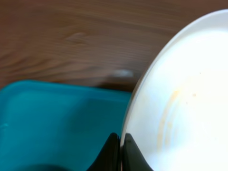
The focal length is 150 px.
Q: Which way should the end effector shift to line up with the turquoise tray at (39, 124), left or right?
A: left
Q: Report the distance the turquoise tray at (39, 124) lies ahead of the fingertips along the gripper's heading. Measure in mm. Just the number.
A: 125
